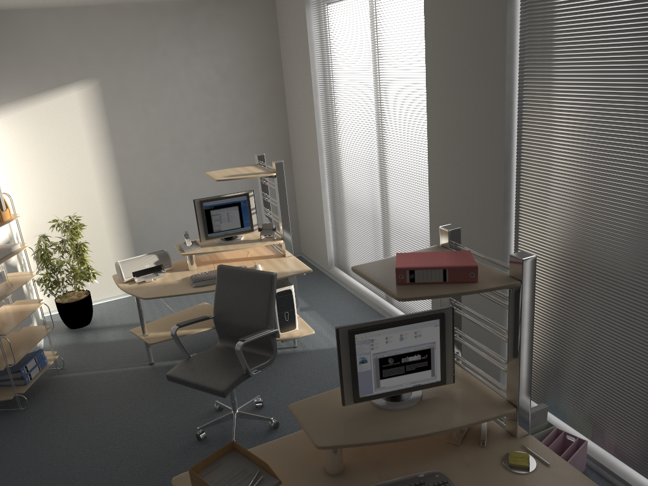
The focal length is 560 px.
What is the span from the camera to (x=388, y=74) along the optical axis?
4488 mm

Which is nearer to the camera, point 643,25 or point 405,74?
point 643,25

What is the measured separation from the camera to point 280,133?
257 inches

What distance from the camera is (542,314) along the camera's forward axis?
346cm

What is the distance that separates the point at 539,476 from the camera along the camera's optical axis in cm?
221

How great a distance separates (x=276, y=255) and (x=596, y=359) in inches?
106

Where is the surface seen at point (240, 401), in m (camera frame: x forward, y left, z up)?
(4.15, 0.62, -1.17)

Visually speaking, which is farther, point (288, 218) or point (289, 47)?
point (289, 47)

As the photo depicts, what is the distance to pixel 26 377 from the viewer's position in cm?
436

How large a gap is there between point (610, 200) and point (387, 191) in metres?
2.25

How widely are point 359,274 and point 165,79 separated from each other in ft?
14.1

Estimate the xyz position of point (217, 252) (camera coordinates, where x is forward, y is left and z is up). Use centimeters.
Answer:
(513, 98, -9)

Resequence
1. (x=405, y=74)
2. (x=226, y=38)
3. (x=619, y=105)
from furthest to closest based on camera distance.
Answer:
(x=226, y=38) → (x=405, y=74) → (x=619, y=105)

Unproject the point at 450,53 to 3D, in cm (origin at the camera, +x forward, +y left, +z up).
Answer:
(362, -82, 122)

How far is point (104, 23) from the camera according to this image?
547cm

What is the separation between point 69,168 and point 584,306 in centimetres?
489

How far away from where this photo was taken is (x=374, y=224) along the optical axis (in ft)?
17.1

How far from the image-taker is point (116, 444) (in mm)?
3795

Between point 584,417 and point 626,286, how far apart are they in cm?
93

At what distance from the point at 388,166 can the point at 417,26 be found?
114 centimetres

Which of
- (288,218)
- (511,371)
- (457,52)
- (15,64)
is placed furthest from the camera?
(15,64)

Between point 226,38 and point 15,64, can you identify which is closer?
point 15,64

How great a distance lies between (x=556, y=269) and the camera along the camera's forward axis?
3.27 meters
